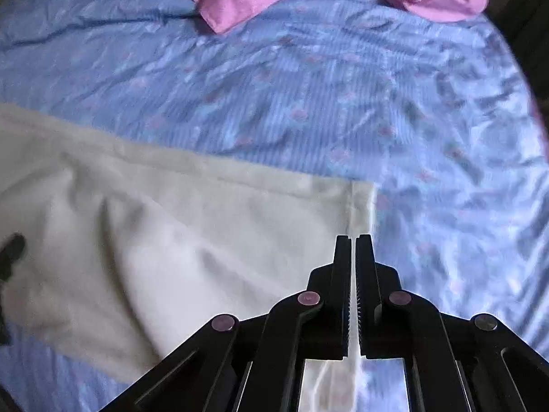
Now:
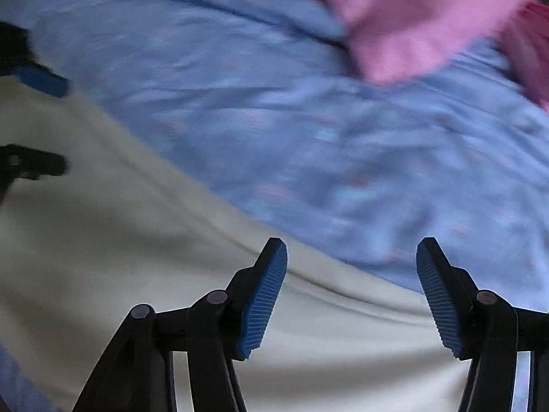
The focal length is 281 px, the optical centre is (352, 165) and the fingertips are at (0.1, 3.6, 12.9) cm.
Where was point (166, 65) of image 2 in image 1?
[83, 72]
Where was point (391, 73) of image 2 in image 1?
[227, 21]
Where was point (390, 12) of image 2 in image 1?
out of view
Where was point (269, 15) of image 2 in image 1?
[144, 13]
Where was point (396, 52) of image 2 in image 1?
[229, 4]
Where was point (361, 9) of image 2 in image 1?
out of view
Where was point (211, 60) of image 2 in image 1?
[110, 58]
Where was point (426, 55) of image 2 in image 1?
out of view
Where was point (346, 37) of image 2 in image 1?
[197, 8]
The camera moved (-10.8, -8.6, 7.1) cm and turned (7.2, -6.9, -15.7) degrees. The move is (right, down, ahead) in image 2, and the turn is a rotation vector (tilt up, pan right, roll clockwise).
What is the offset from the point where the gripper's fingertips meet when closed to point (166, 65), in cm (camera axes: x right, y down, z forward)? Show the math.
Same point in image 1: (83, 72)
Lens distortion: too large to triangulate
Depth ≈ 21.1 cm
Right of the camera ≈ -17.8 cm
Down from the camera ≈ -9.5 cm
Offset = (right, down, depth) − fingertips = (-17.8, -9.5, 21.1) − (0.1, 3.6, 12.9) = (-17.9, -13.1, 8.2) cm
Between the fingers? no
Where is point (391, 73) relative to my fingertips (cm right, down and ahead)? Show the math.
Same point in image 1: (227, 21)
Lens distortion: too large to triangulate
Depth ≈ 27.8 cm
Right of the camera ≈ 4.1 cm
Down from the camera ≈ -9.5 cm
Offset = (right, down, depth) − fingertips = (4.1, -9.5, 27.8) − (0.1, 3.6, 12.9) = (4.0, -13.1, 14.9) cm
Between the fingers? no
